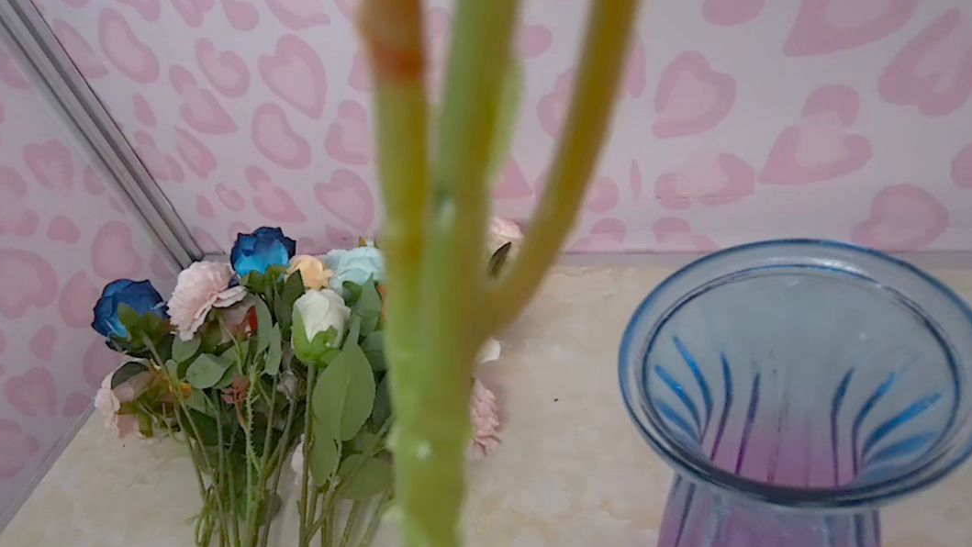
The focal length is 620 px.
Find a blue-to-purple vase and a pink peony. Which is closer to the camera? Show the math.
Blue-to-purple vase: at (808, 364), depth ≈ 22.0 cm
Pink peony: at (208, 287), depth ≈ 54.1 cm
Depths: 22.0 < 54.1
Closer: blue-to-purple vase
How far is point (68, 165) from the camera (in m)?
0.72
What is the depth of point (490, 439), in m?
0.47
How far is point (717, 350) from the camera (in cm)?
22.6
